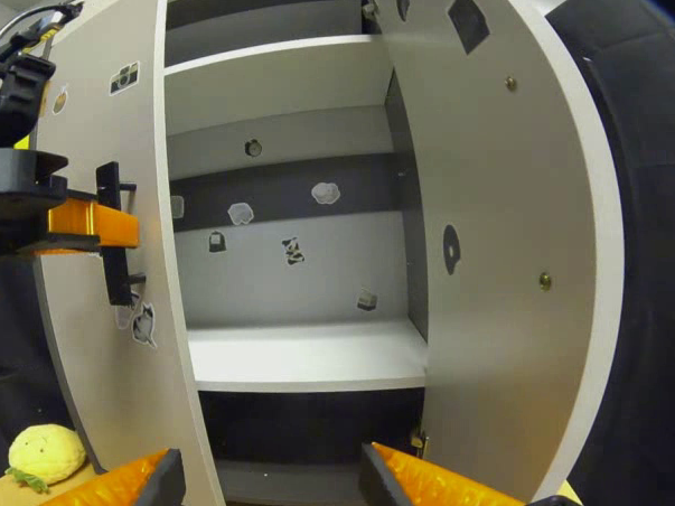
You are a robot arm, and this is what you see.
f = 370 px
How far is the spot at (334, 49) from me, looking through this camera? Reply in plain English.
Somewhere near 41.2 cm.

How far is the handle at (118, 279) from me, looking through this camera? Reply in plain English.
Somewhere near 26.5 cm.

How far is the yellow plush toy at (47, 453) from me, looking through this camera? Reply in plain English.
Somewhere near 41.4 cm.

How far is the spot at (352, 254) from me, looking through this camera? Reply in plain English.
Somewhere near 65.1 cm.

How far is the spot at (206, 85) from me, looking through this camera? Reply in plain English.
Somewhere near 46.8 cm.

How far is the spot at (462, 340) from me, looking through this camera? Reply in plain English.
Somewhere near 25.3 cm.

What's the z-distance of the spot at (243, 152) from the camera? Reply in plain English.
It's about 65.2 cm away.

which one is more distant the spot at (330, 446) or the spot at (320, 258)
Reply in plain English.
The spot at (320, 258) is more distant.

